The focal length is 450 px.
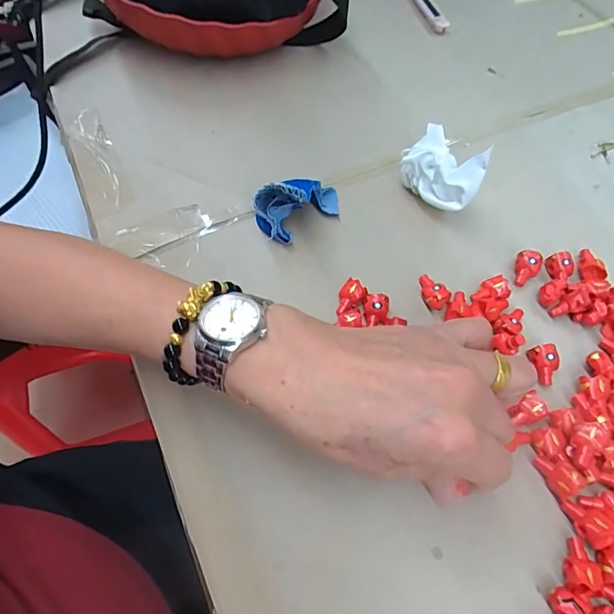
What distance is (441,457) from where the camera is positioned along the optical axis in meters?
0.191

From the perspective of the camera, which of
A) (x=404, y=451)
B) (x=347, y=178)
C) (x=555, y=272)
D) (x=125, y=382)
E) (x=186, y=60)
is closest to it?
(x=404, y=451)

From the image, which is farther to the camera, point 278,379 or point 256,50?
point 256,50

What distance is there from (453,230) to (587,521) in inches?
8.08

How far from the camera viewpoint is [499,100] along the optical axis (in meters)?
0.423

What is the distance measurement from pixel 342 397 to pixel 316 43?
0.409m

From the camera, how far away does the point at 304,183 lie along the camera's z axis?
0.327 meters

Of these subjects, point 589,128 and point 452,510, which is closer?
point 452,510

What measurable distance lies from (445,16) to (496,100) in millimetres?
134

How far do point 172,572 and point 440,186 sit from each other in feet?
1.134

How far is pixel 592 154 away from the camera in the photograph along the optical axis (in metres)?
0.393

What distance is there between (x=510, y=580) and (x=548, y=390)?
111mm

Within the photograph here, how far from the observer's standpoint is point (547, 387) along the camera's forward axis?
28.4 centimetres

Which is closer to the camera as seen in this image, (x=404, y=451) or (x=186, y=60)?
(x=404, y=451)

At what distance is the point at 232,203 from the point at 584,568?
311 millimetres

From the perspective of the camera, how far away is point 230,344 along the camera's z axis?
0.666 feet

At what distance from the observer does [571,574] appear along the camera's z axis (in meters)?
0.226

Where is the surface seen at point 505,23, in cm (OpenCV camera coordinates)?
(21.6, -30.9, 49.5)

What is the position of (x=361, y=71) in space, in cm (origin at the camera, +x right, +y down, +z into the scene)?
(5.3, -23.0, 44.4)

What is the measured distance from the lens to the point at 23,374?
0.614 meters

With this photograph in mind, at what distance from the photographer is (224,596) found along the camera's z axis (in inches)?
9.40

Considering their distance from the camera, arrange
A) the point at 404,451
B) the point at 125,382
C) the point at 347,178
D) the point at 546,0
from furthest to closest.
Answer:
the point at 125,382
the point at 546,0
the point at 347,178
the point at 404,451

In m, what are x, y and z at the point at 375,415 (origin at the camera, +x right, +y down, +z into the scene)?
(0.029, 0.047, 0.196)
